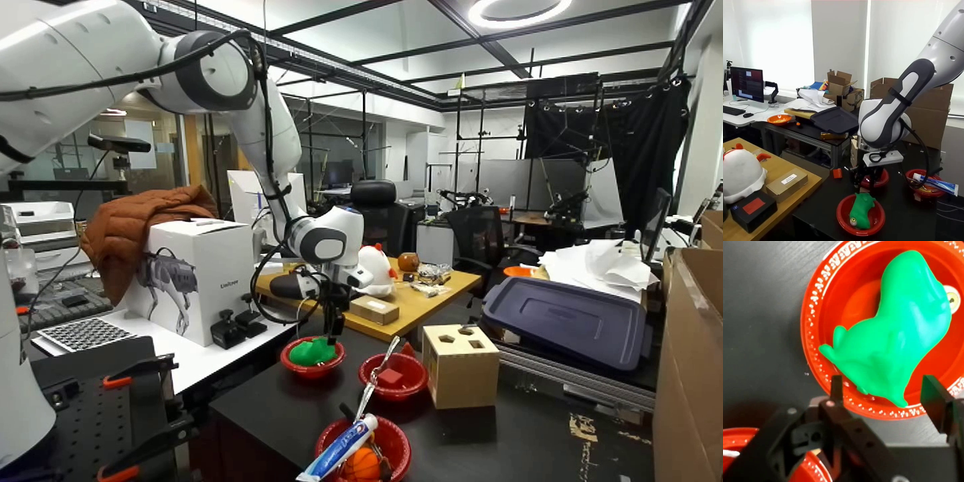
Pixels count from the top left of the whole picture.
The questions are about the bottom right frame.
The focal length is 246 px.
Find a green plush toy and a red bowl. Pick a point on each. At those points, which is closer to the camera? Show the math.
Green plush toy: pixel (901, 328), depth ≈ 19.3 cm
Red bowl: pixel (851, 309), depth ≈ 25.2 cm
Comparison: 19.3 < 25.2
Closer: green plush toy
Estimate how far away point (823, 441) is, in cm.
12.0
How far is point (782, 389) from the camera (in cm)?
26.5
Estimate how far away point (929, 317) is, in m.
0.199
